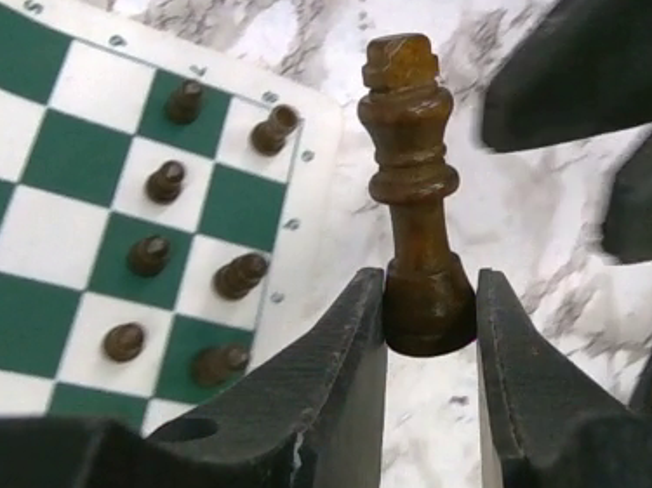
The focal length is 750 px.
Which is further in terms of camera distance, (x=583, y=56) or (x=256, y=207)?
(x=256, y=207)

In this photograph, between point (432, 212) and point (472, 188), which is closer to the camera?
point (432, 212)

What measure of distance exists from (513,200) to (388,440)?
1.219ft

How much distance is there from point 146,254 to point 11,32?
11.7 cm

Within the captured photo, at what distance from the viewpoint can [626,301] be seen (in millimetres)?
447

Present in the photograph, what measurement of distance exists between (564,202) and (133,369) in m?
0.262

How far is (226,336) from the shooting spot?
1.166 ft

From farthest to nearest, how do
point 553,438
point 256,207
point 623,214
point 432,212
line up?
1. point 256,207
2. point 432,212
3. point 623,214
4. point 553,438

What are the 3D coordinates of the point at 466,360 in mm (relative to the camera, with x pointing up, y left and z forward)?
(-15, -18, 97)

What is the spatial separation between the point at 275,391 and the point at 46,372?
259mm

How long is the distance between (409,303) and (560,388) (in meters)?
0.041

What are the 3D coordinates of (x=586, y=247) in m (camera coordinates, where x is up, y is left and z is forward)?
(-0.003, -0.161, 0.446)

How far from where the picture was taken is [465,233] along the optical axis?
1.366 ft

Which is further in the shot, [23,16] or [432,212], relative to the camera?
[23,16]

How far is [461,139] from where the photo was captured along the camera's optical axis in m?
0.432

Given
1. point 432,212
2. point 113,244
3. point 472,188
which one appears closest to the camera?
point 432,212

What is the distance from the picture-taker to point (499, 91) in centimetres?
13.3

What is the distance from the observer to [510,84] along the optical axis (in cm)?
13.2

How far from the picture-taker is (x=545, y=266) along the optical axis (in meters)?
0.431

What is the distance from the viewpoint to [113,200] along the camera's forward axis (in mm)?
352

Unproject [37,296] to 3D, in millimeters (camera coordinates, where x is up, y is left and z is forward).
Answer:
(-20, 113, 332)

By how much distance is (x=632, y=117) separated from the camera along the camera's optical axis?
148 millimetres

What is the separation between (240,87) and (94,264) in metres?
0.111
